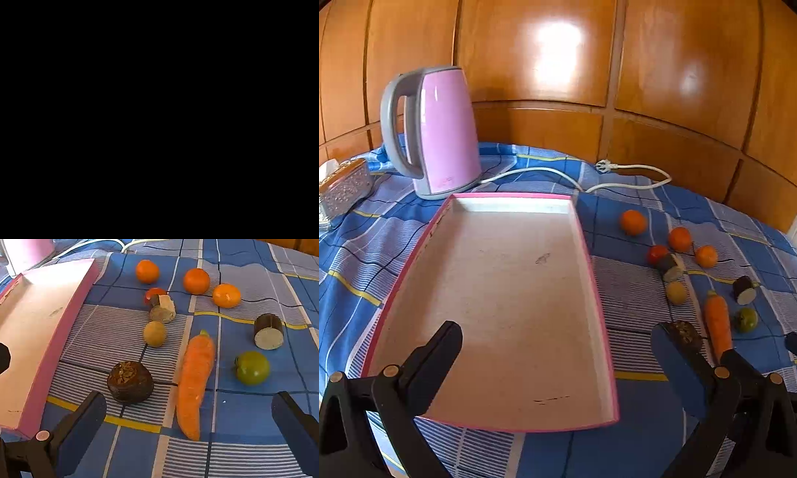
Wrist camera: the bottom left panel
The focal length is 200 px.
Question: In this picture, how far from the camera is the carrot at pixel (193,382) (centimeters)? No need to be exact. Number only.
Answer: 17

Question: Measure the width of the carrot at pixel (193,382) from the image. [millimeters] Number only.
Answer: 24

